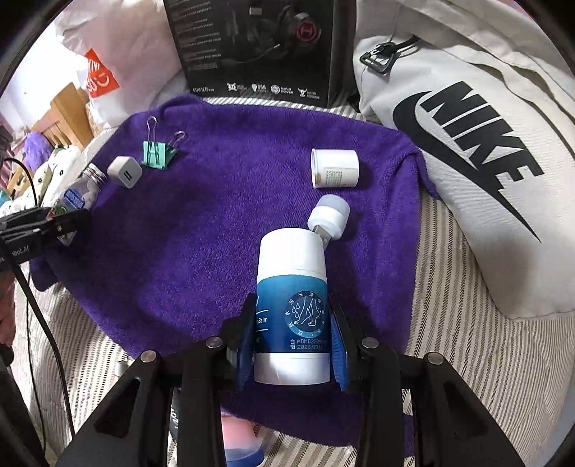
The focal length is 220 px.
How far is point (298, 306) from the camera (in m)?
0.09
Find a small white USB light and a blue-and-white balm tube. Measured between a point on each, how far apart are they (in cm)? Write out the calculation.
Small white USB light: pixel (329, 217), depth: about 12.9 cm
Blue-and-white balm tube: pixel (292, 309), depth: about 9.2 cm
Gap in the image plane: about 4.9 cm
Depth gap = 12.9 - 9.2 = 3.7 cm
Straight-line distance = sqrt(gap in the image plane^2 + depth gap^2) = sqrt(4.9^2 + 3.7^2) = 6.1 cm
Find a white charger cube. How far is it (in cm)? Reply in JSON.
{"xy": [125, 171], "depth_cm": 16.7}
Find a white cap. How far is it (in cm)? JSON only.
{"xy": [335, 168], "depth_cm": 14.3}
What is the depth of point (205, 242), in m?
0.15
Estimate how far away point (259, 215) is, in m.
0.16
